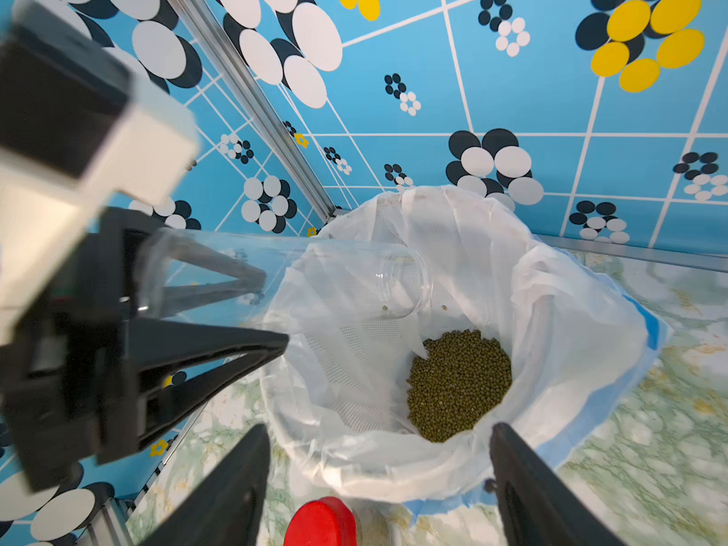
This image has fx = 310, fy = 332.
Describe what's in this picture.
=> A black and white robot gripper holds a clear, empty-looking cylindrical container over a white plastic-lined basket with small green beans in it, on a marble-patterned surface by blue tiled walls.
how far between the surface at (x=564, y=104) and the point at pixel (x=458, y=383)
=> 14.5 inches
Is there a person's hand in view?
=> No, there's no hand in view.
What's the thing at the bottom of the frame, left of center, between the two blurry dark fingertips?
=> It's a rounded, shiny red object, only partly in view.
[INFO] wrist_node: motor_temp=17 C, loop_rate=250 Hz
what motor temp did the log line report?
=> 17 C
Compute the depth of the point at pixel (x=458, y=383) in camera coordinates.
=> 16.7 inches
